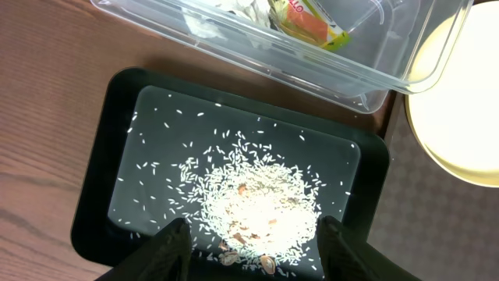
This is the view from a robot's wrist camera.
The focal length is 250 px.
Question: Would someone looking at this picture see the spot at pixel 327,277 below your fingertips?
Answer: Yes.

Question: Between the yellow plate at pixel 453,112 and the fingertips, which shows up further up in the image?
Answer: In the image, the yellow plate at pixel 453,112 appears further up.

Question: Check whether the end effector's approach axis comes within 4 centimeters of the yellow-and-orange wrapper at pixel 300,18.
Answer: No

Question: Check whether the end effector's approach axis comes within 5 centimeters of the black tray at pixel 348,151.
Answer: No

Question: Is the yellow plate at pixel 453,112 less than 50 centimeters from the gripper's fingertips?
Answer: Yes

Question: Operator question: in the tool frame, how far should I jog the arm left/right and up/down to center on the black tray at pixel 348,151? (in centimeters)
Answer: To center the black tray at pixel 348,151 on the tool axis, the gripper moves 10.5 centimeters to the right and 5.8 centimeters down.

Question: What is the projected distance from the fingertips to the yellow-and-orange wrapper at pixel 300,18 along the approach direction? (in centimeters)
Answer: Approximately 21.0 centimeters.

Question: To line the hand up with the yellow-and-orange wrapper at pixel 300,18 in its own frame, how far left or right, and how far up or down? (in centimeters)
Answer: Move 5.0 centimeters to the right and 7.1 centimeters up.

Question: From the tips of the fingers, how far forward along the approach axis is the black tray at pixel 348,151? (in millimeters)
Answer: Looks like 168 millimeters.

